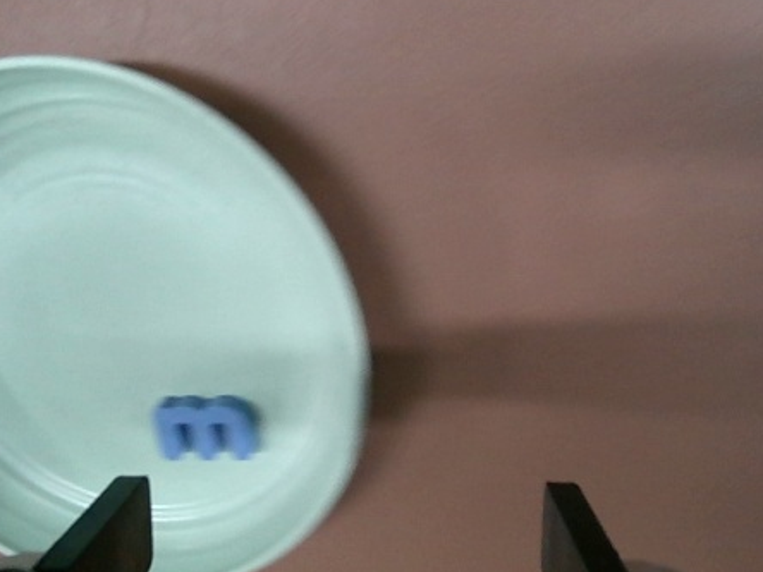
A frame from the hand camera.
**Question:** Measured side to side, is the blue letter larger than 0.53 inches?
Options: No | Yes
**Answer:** Yes

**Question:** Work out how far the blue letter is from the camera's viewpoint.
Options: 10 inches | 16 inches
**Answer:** 10 inches

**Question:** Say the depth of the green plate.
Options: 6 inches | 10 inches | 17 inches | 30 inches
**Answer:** 10 inches

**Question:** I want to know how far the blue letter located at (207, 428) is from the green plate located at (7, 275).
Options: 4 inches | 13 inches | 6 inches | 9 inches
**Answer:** 4 inches

